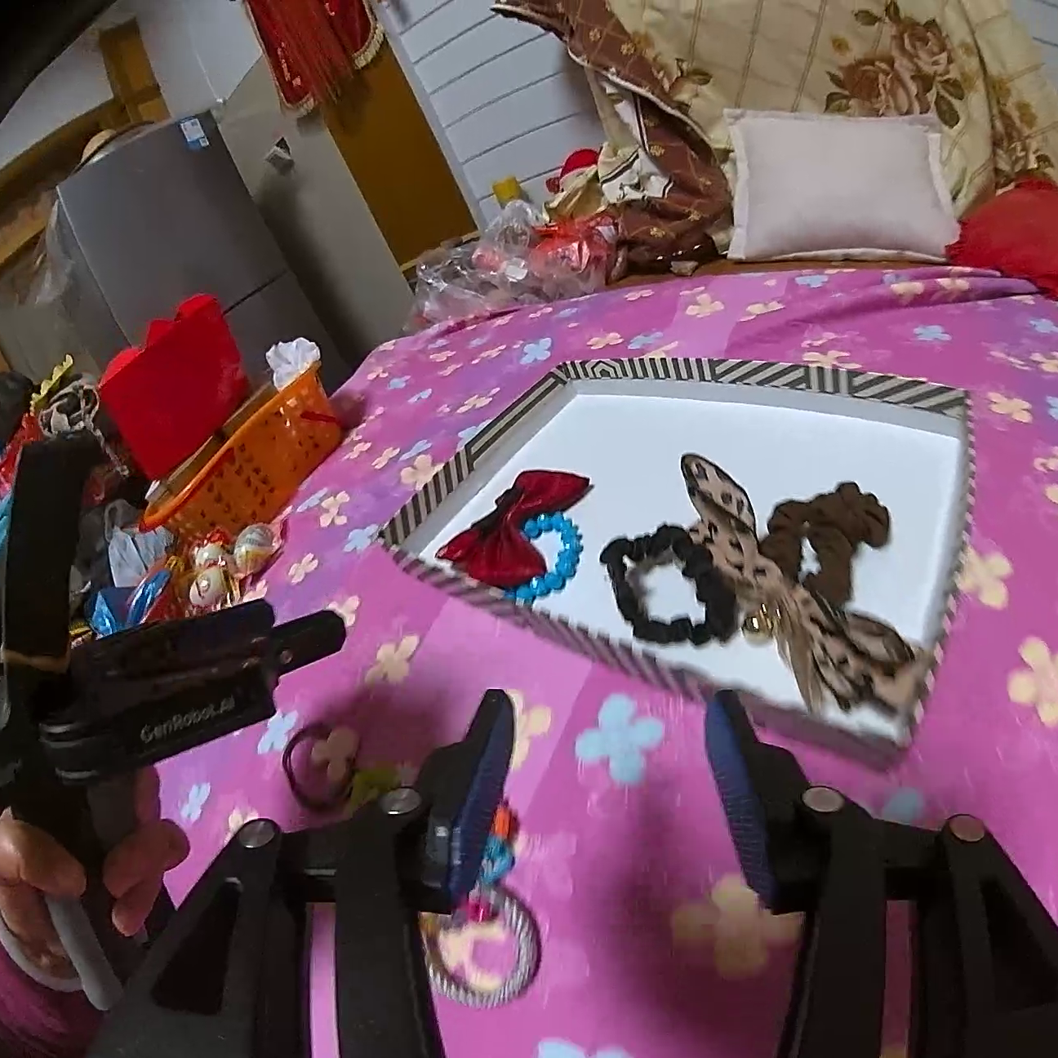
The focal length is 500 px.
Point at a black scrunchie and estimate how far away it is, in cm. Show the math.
Location: (671, 540)
Endpoints: (618, 609), (719, 571)
Apparent span = sqrt((719 - 618)^2 + (609 - 571)^2) = 108 px
Actual span: about 5.0 cm
Depth = focal length * actual span / apparent span = 500 * 5.0 / 108 = 23.1 cm
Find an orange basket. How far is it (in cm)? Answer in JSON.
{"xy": [272, 444], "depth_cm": 52.1}
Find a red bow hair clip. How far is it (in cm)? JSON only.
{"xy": [490, 551], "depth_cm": 28.5}
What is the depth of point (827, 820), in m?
0.070
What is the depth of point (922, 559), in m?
0.210
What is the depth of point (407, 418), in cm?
56.6
